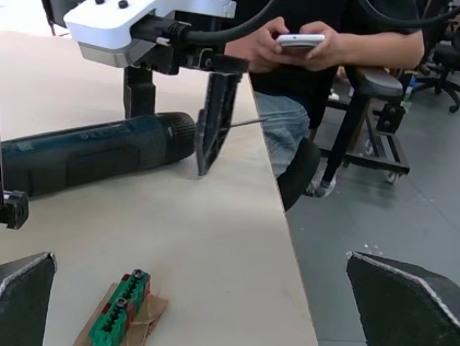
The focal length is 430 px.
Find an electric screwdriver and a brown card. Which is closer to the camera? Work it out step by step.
Electric screwdriver: pixel (48, 163), depth ≈ 27.7 cm
Brown card: pixel (154, 306), depth ≈ 21.4 cm
Depths: 21.4 < 27.7
Closer to the camera: brown card
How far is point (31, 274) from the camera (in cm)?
8.7
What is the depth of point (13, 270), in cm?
8.2
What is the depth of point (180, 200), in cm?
30.5
